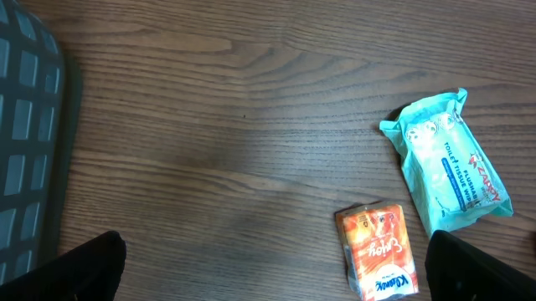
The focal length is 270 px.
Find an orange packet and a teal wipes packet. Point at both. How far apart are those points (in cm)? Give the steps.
Orange packet: pixel (371, 224), depth ≈ 22.8 cm
Teal wipes packet: pixel (458, 192), depth ≈ 22.7 cm
Gap across the image ≈ 7.8 cm
Depth gap = 22.8 - 22.7 = 0.1 cm
Straight-line distance = √(gap across the image² + depth gap²) = √(7.8² + 0.1²) = 7.8 cm
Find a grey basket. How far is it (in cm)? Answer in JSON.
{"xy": [32, 67], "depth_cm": 18.0}
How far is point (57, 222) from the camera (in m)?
0.240
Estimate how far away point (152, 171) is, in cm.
25.2
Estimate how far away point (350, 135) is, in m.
0.256
